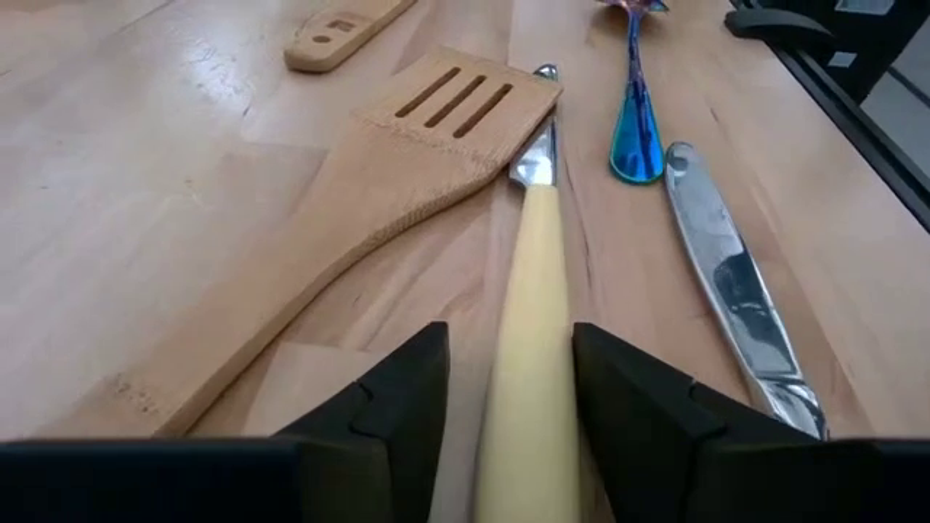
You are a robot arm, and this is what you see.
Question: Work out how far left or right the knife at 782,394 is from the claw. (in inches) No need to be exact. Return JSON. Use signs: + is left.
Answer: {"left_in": -2}

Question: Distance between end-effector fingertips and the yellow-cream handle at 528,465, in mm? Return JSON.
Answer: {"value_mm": 31}

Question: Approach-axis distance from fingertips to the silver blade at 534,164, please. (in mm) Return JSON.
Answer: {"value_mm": 53}

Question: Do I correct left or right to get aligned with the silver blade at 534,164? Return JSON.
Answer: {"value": "right"}

